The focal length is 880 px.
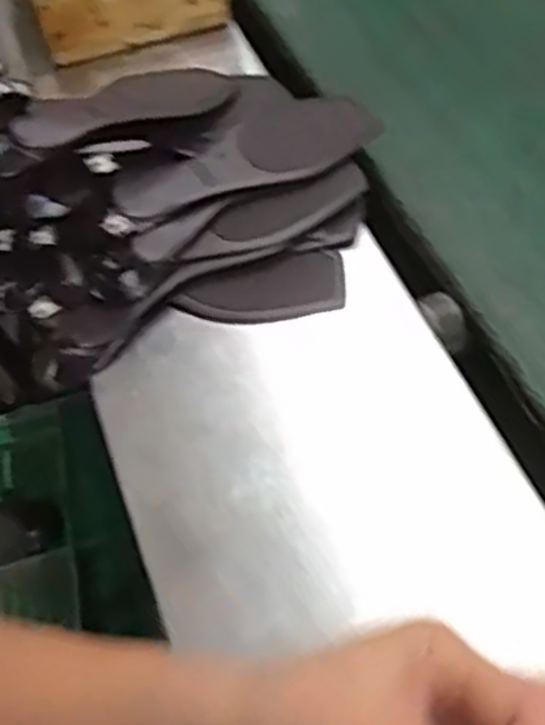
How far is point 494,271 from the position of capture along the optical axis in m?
0.568

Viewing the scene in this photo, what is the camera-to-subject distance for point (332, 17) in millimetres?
785

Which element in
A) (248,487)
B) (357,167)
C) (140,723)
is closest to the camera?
(140,723)

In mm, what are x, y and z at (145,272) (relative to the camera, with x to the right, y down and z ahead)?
(-76, -55, 540)

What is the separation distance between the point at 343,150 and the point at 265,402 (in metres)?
0.202

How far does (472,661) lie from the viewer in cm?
28.3

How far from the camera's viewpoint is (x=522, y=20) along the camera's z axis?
0.741 m

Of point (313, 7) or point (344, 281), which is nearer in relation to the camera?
point (344, 281)

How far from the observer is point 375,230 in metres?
0.581

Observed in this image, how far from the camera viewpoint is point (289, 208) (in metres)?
0.570

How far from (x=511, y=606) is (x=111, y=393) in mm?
259

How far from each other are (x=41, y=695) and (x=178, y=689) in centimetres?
4.6

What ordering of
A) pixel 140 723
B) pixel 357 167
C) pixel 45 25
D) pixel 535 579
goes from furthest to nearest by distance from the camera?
pixel 45 25
pixel 357 167
pixel 535 579
pixel 140 723

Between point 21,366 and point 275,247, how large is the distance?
48.07 inches

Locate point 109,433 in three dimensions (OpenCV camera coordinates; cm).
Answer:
(-9.3, 4.0, 51.4)

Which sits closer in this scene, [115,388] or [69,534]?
[115,388]

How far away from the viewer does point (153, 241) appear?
1.791 ft

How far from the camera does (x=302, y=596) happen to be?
0.424m

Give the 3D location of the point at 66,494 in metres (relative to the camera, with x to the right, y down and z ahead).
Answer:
(-0.171, 0.110, 0.753)

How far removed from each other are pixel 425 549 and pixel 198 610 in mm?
115

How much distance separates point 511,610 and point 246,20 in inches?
20.47

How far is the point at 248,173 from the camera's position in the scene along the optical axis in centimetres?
57.6

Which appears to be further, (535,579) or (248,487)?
(248,487)
